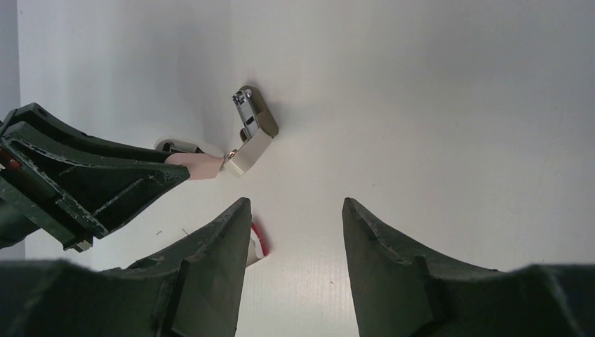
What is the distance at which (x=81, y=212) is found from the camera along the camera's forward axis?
223 millimetres

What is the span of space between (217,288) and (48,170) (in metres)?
0.192

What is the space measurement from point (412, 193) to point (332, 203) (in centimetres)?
6.7

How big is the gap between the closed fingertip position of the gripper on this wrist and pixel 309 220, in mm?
129

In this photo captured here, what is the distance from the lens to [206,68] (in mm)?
335

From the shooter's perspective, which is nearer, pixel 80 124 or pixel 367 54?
pixel 367 54

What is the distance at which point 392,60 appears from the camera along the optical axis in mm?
231

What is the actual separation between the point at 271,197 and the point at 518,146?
7.96 inches

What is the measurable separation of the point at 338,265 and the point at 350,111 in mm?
132

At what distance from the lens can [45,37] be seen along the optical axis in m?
0.550

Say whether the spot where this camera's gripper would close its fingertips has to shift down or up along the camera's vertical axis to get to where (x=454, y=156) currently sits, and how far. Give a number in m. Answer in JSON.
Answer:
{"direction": "up", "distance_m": 0.025}

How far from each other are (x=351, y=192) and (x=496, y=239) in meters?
0.106

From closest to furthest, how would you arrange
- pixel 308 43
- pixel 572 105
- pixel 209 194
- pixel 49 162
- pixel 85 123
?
pixel 572 105 → pixel 49 162 → pixel 308 43 → pixel 209 194 → pixel 85 123

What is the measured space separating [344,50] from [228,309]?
0.218 metres

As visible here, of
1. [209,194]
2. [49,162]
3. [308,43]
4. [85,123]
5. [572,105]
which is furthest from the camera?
[85,123]

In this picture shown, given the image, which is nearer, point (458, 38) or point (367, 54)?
point (458, 38)

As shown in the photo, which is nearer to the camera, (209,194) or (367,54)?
(367,54)

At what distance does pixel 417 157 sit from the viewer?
0.225 metres

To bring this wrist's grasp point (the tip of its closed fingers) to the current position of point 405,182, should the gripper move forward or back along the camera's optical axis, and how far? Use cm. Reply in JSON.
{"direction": "forward", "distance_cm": 8.0}

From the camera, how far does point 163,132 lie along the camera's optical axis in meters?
0.380

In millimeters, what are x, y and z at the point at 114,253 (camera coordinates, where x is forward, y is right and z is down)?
(454, -282, 129)

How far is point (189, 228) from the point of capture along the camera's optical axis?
1.185 feet

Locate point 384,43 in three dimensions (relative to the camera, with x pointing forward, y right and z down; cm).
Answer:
(23.4, 6.5, -9.8)

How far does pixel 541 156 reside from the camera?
0.612ft

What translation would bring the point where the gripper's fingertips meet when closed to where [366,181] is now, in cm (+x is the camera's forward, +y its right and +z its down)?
(9.6, 5.6, -0.7)

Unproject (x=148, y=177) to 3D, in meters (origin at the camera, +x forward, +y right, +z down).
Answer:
(0.249, -0.126, 0.007)

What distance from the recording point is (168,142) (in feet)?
1.131
